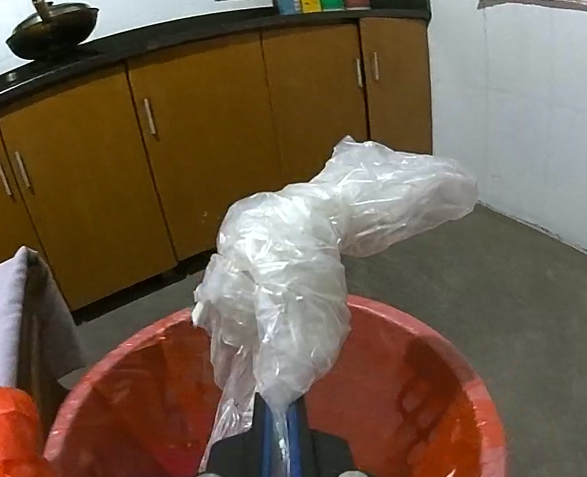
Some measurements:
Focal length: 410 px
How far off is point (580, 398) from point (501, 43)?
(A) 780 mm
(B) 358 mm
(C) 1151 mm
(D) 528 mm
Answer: C
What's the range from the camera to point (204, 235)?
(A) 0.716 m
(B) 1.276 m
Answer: B
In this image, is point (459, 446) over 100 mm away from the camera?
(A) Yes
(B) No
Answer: A
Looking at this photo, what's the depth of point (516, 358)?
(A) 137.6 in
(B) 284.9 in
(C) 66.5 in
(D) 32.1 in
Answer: D
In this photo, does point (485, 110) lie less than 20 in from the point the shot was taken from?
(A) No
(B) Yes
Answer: A
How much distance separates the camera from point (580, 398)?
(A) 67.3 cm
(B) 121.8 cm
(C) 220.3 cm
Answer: A
